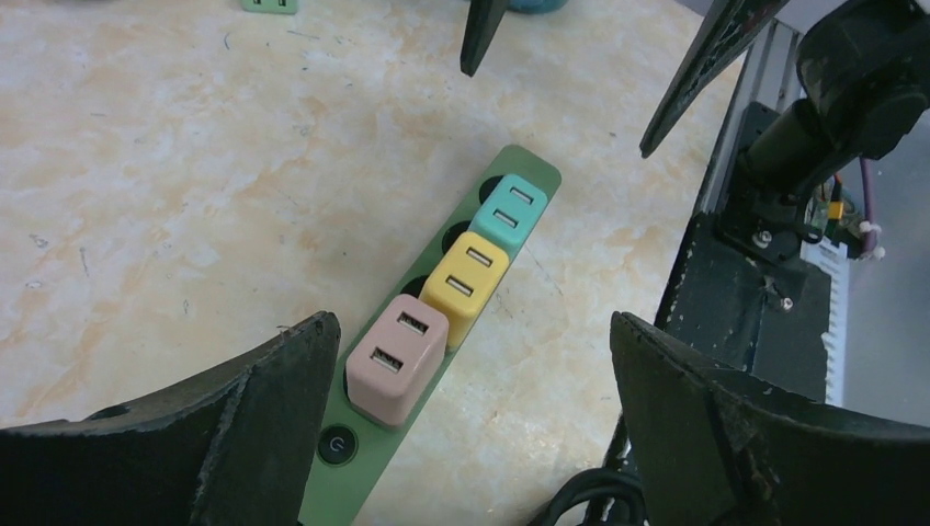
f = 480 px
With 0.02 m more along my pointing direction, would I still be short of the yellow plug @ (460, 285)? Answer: Yes
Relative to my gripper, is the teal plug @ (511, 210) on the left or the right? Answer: Right
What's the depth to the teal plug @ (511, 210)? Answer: 0.228 m
